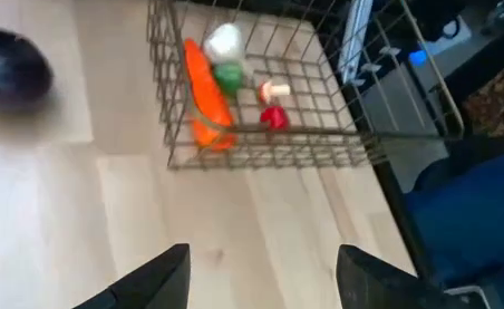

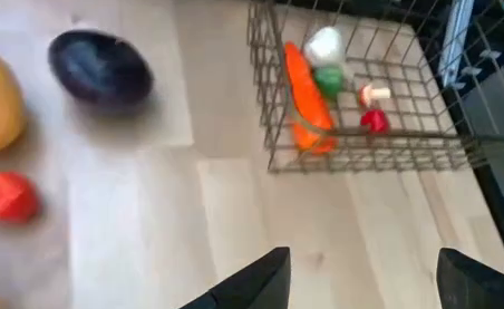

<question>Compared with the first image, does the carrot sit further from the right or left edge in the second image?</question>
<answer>Left</answer>
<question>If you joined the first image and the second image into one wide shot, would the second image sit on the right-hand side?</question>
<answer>No</answer>
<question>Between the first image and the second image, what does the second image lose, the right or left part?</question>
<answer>Right</answer>
